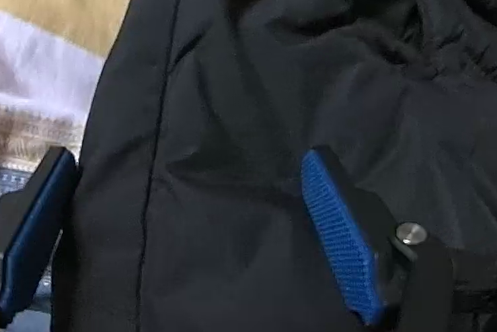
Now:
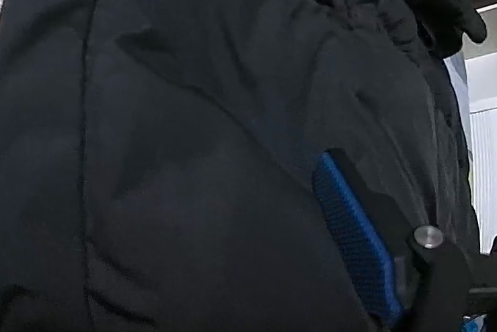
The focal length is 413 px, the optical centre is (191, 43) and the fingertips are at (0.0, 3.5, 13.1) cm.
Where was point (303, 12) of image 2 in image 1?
[374, 80]
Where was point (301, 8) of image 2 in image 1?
[371, 77]
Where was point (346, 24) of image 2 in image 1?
[422, 76]
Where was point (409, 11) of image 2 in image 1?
out of view
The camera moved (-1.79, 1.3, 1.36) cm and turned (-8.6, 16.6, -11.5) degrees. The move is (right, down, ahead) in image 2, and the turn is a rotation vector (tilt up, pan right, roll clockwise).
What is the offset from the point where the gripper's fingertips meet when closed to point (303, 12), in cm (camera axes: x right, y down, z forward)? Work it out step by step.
In image 1: (374, 80)
Lens distortion: too large to triangulate
Estimated depth: about 15.3 cm
Right of the camera: about 4.3 cm
Down from the camera: about -1.2 cm
Offset = (right, down, depth) - fingertips = (4.3, -1.2, 15.3) - (0.0, 3.5, 13.1) = (4.3, -4.7, 2.2) cm
Would closing now pinch that exact spot? no
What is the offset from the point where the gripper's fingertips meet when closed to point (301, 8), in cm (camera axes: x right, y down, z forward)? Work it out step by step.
In image 1: (371, 77)
Lens distortion: too large to triangulate
Estimated depth: about 15.3 cm
Right of the camera = (x - centre x) * depth / focal length = (301 - 191) * 15.3 / 413 = 4.1 cm
Down from the camera = (y - centre y) * depth / focal length = (8 - 43) * 15.3 / 413 = -1.3 cm
Offset = (right, down, depth) - fingertips = (4.1, -1.3, 15.3) - (0.0, 3.5, 13.1) = (4.1, -4.8, 2.2) cm
Would closing now pinch that exact spot? no
